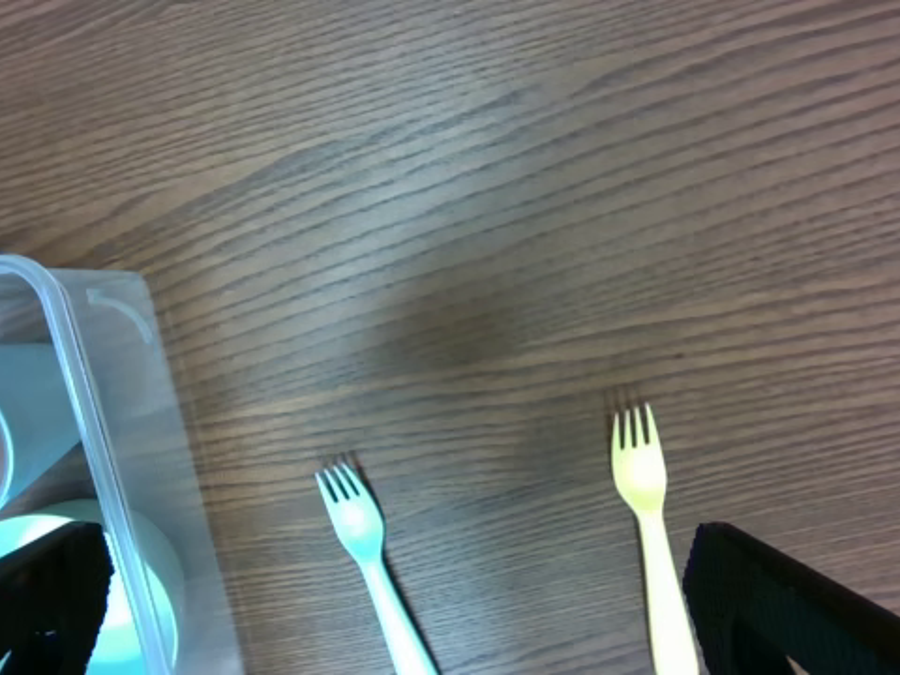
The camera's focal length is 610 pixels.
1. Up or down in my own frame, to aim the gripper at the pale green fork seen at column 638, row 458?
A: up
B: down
B
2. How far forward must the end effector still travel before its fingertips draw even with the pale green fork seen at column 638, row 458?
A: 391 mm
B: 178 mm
B
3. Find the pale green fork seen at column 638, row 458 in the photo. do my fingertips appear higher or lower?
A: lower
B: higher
A
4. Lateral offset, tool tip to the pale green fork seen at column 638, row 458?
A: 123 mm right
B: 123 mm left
A
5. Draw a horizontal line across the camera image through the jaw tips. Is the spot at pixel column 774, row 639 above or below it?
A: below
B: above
A
